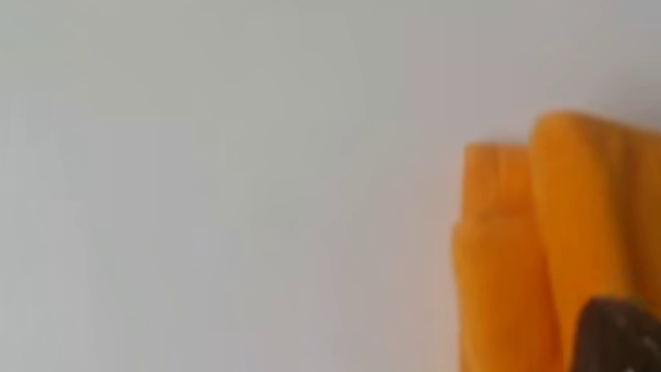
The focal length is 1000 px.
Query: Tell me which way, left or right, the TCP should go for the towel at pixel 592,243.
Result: The answer is right.
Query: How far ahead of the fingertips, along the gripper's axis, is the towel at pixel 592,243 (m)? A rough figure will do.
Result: Looks like 0.23 m.
